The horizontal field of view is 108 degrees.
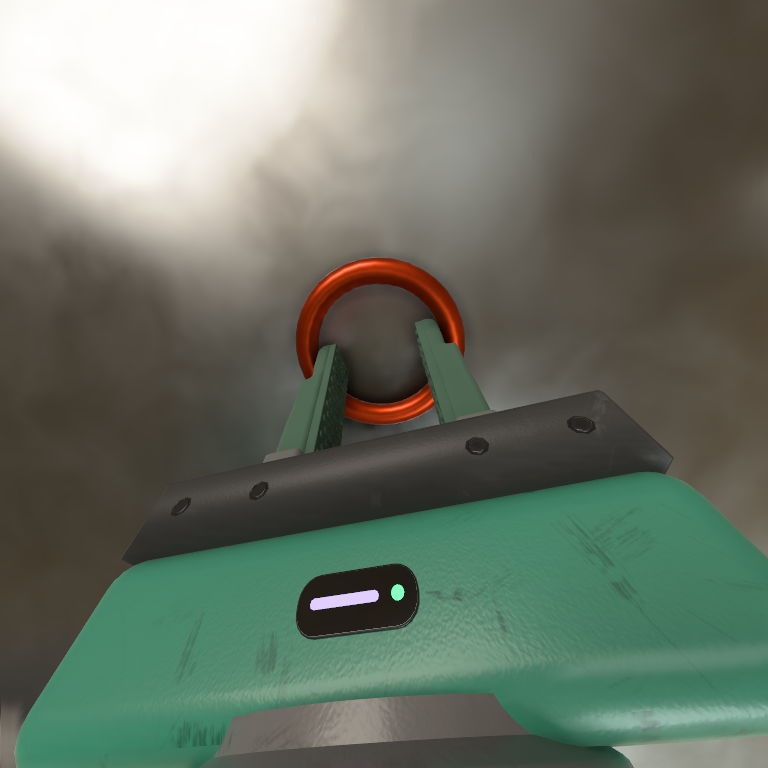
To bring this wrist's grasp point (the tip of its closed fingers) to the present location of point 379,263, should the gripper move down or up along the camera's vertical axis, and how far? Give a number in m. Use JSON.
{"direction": "up", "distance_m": 0.035}

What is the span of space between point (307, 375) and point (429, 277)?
7.8cm

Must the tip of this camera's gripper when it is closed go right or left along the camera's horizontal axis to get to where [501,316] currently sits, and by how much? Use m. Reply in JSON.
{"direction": "right", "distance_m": 0.068}

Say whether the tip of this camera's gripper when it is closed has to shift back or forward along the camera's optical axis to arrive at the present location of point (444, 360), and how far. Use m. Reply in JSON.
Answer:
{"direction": "back", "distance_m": 0.044}

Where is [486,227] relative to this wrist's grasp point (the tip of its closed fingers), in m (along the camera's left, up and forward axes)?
(-0.058, 0.067, 0.002)

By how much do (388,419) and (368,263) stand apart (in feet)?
0.261

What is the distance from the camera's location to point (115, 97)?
0.155 metres

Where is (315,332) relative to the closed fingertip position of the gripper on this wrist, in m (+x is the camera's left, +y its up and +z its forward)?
(0.032, 0.007, -0.010)

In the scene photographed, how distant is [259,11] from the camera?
148 millimetres

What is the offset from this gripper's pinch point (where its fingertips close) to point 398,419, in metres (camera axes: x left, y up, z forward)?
(-0.010, -0.039, 0.002)

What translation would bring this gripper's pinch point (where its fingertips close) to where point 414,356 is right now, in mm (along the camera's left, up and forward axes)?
(-20, -3, 10)

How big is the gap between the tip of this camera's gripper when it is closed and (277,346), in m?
0.062

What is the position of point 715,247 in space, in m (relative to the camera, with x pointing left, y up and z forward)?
(-0.177, 0.073, 0.150)

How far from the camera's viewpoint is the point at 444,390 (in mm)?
95

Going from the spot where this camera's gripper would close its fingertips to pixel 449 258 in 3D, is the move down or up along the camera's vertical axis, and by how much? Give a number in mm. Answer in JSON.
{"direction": "up", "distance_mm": 51}

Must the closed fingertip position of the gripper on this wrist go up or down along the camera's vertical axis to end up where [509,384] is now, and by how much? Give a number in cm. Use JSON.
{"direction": "down", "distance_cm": 1.9}

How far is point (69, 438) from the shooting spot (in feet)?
0.574

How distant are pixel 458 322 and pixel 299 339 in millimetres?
79

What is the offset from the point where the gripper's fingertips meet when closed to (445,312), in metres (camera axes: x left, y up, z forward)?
(-0.031, 0.014, -0.020)

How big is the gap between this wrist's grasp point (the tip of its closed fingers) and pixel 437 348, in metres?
0.044
